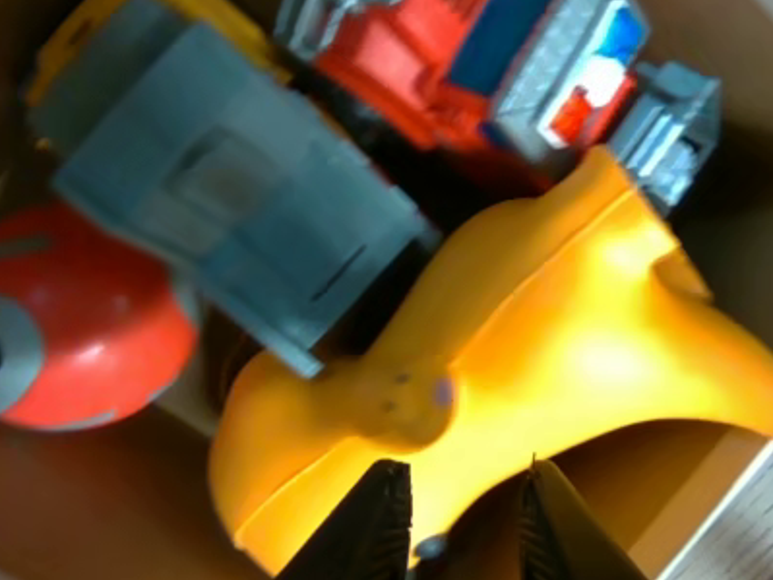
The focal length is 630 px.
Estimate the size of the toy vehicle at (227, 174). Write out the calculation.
Actual span ~ 9.4 cm
Edge pixels: (65, 25), (361, 298)
Apparent span = sqrt((361 - 65)**2 + (298 - 25)**2) = 403 px
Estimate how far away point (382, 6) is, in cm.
12.4
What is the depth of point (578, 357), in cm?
12.8
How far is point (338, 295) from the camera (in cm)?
14.3
